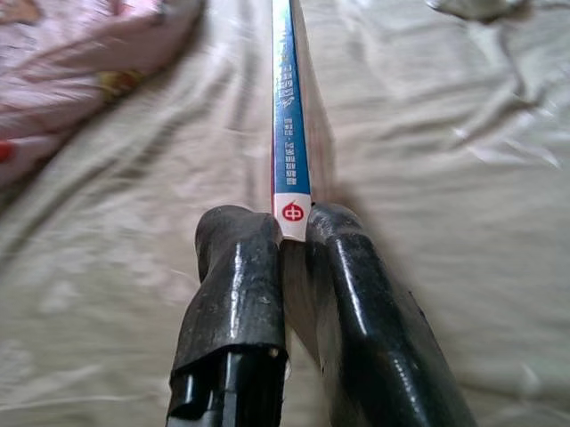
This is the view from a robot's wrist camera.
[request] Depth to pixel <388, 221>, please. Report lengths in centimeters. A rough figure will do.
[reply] 30 centimeters.
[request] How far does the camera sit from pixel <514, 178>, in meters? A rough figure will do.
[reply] 0.31 meters.
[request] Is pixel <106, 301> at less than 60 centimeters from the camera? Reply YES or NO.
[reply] YES.
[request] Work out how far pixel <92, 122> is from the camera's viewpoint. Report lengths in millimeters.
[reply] 467 millimeters.
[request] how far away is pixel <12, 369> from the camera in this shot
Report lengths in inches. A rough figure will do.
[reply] 11 inches.
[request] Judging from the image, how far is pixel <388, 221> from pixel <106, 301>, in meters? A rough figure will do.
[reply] 0.24 meters.
